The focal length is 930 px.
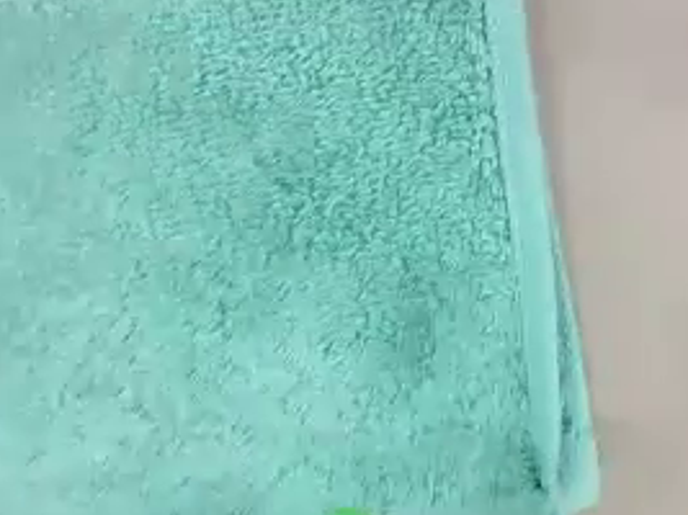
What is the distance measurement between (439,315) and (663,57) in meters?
0.069

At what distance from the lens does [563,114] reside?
0.178 metres

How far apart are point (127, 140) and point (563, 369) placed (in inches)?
3.95

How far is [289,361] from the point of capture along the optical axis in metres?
0.189

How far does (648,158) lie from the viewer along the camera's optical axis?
0.181 m

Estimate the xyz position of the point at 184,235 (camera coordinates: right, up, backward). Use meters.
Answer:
(-0.032, 0.004, -0.182)

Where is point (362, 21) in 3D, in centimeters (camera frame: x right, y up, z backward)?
(0.2, 4.4, -17.2)

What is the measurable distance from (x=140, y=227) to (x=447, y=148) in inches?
2.43

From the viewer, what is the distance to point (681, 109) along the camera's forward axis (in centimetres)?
17.8

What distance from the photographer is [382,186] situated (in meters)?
0.179

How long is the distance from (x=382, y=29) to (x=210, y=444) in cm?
9.1

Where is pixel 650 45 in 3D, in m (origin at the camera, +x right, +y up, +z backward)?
(0.060, 0.043, -0.175)

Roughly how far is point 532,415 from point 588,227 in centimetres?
4.2

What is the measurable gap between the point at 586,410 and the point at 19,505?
0.128 m

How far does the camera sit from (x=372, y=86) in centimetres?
17.5

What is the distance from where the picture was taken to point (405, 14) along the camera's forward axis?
172 mm

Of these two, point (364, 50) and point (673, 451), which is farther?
point (673, 451)

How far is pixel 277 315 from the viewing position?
18.6 centimetres

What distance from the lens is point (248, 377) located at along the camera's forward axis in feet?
0.623
